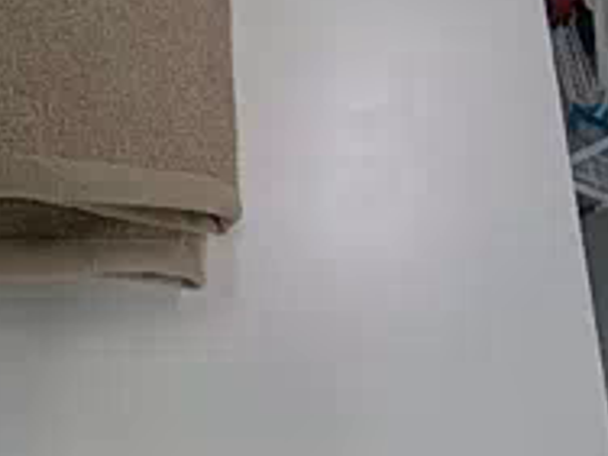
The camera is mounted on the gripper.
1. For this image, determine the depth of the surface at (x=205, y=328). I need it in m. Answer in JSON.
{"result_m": 0.298}
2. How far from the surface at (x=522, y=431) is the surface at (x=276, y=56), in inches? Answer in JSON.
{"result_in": 9.0}
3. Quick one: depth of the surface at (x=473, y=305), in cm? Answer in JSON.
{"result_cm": 39.0}
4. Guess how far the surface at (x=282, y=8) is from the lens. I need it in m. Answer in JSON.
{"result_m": 0.392}
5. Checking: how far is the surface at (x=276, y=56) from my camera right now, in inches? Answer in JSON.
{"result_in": 14.8}
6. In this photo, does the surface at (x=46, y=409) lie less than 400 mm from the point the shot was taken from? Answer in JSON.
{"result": true}
